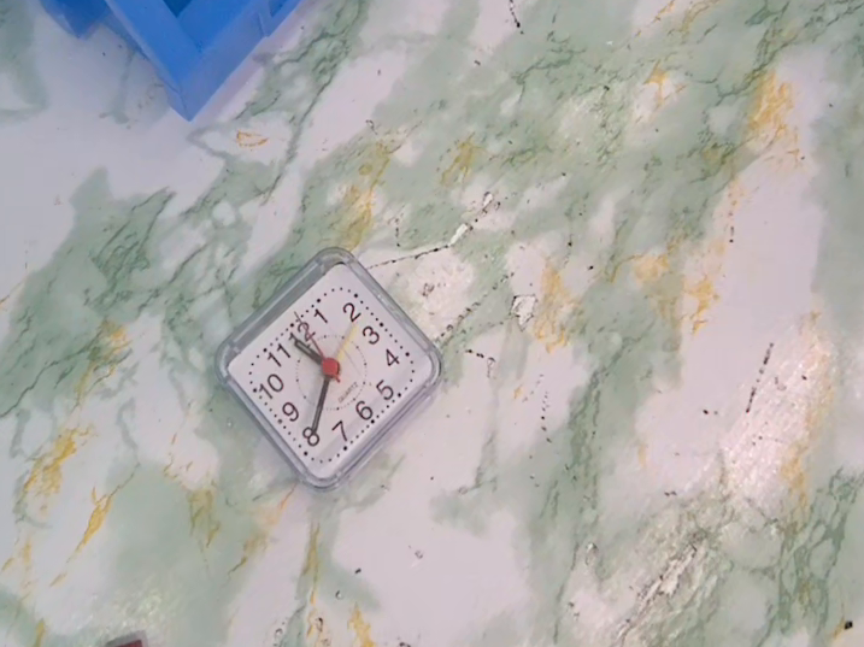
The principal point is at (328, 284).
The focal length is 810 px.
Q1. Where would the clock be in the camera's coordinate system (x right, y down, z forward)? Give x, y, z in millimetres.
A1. (-15, 37, 270)

